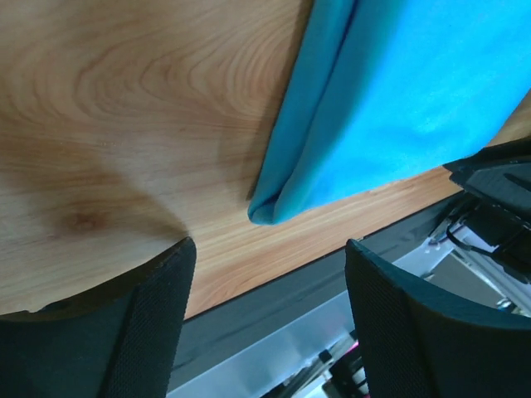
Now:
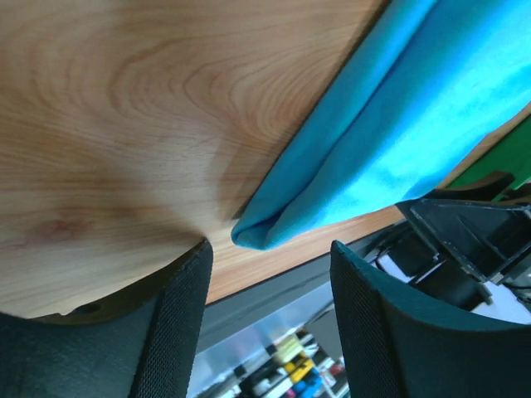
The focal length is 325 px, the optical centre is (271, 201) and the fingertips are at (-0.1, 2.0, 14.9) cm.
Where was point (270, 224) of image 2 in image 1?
[275, 200]
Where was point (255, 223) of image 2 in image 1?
[264, 201]
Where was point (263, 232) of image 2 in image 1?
[271, 208]
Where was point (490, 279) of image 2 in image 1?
out of view
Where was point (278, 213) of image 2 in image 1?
[280, 189]
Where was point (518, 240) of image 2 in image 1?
out of view
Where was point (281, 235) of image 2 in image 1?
[286, 208]
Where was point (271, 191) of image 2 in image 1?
[272, 168]
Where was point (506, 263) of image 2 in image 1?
out of view
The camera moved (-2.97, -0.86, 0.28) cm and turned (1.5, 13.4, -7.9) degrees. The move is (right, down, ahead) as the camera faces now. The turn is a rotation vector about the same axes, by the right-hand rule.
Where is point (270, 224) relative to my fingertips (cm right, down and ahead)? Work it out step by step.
Same point in image 1: (275, 200)
Lens distortion: small
With the camera's turn undone = (275, 200) rotated by (-1.5, -13.4, 7.9) degrees = (198, 204)
Disparity in x = 198 - 270 = -72 px
Pixels from centre = 198 - 271 = -73 px
Depth = (focal length * move right - pixels from centre * move ahead) / disparity = (325 * (-2.97) - (-73) * 0.28) / (-72) = (-965.25 - (-20.44)) / (-72) = -944.81 / (-72) = 13.1 cm
Right of the camera = (x - centre x) * depth / focal length = (270 - 271) * 13.1 / 325 = 0.0 cm
Down from the camera = (y - centre y) * depth / focal length = (224 - 201) * 13.1 / 325 = 0.9 cm
From the fingertips = (right, down, depth) - fingertips = (0.0, 0.9, 13.1) - (-0.1, 2.0, 14.9) = (0.1, -1.1, -1.8) cm
Between the fingers? no
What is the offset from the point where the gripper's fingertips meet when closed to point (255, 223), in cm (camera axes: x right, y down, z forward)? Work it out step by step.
Same point in image 1: (264, 201)
Lens distortion: small
With the camera's turn undone = (264, 201) rotated by (-1.5, -13.4, 7.9) degrees = (186, 203)
Disparity in x = 186 - 255 = -69 px
Pixels from centre = 186 - 271 = -85 px
Depth = (focal length * move right - pixels from centre * move ahead) / disparity = (325 * (-2.97) - (-85) * 0.28) / (-69) = (-965.25 - (-23.8)) / (-69) = -941.45 / (-69) = 13.6 cm
Right of the camera = (x - centre x) * depth / focal length = (255 - 271) * 13.6 / 325 = -0.7 cm
Down from the camera = (y - centre y) * depth / focal length = (223 - 201) * 13.6 / 325 = 0.9 cm
From the fingertips = (right, down, depth) - fingertips = (-0.7, 0.9, 13.6) - (-0.1, 2.0, 14.9) = (-0.6, -1.1, -1.3) cm
Between the fingers? maybe
